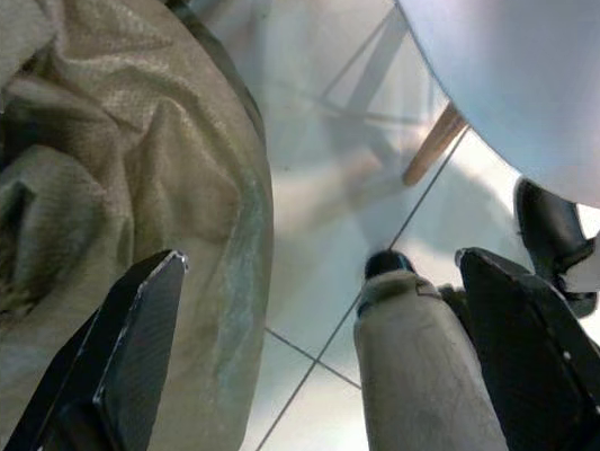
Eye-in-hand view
How far does the camera sit from the spot at pixel (590,343)? A rough figure will do.
roughly 0.08 m

I want to know how far the spot at pixel (333,170) is from the camera. A rough figure will do.
roughly 0.63 m

farther from camera: the spot at pixel (258,301) or the spot at pixel (127,404)?
the spot at pixel (258,301)

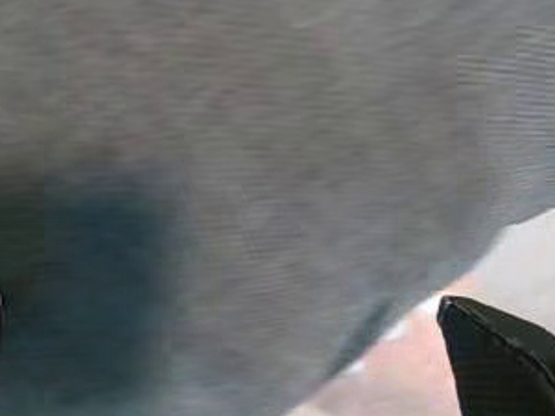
How far does the camera sit from the grey pillow at (124,10)? A rough figure will do.
roughly 0.09 m

I want to know how far the spot at pixel (220,23) is from the camera. A rough figure will do.
roughly 0.09 m

